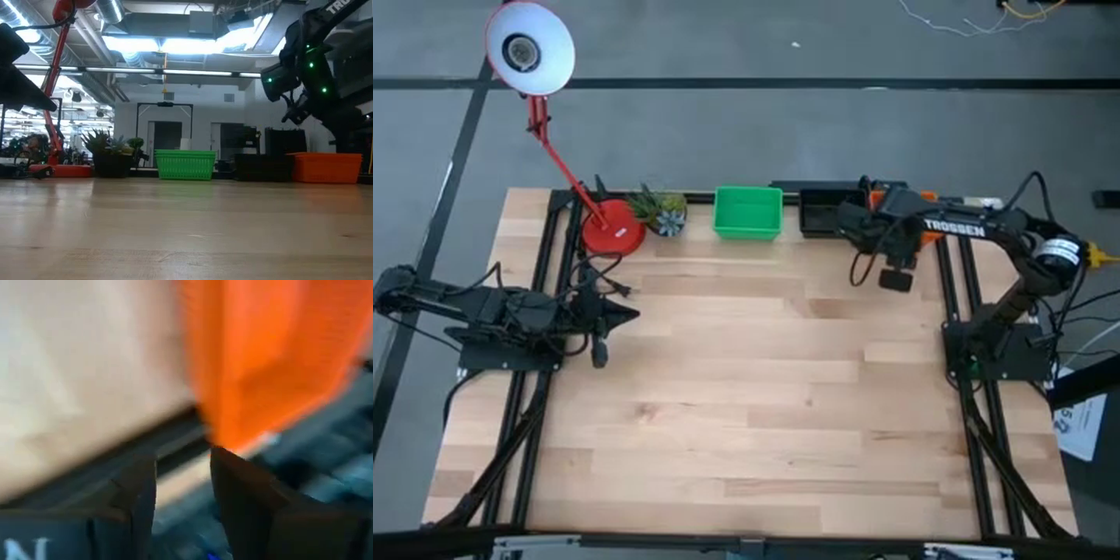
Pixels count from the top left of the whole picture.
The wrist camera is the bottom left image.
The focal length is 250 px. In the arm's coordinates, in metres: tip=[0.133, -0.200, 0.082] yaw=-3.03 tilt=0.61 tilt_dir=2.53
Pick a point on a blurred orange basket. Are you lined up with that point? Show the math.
Blurred orange basket: pixel (274, 350)
Going straight down, the gripper lands at: (114, 371)
Offset right in the image: about 0.132 m
Offset up in the image: about -0.009 m, after correcting for the viewing angle (in raw pixels, the point is above the landing spot)
Image right, in the arm's axes = (cos(yaw), sin(yaw)) = (cos(-3.03), sin(-3.03)) = (-0.994, -0.111)
Image up, in the arm's axes = (-sin(yaw), cos(yaw)) = (0.111, -0.994)
Move = offset right * image right + offset up * image up = 0.132 * (-0.994, -0.111) + (-0.009) * (0.111, -0.994) = (-0.132, -0.006) m
New position = tip + move = (0.133, -0.200) + (-0.132, -0.006) = (0.001, -0.206) m
Length of the move = sqrt((-0.132)^2 + (-0.006)^2) = 0.132 m
Lined up (within 0.02 m)? 0.132 >= 0.02, so no
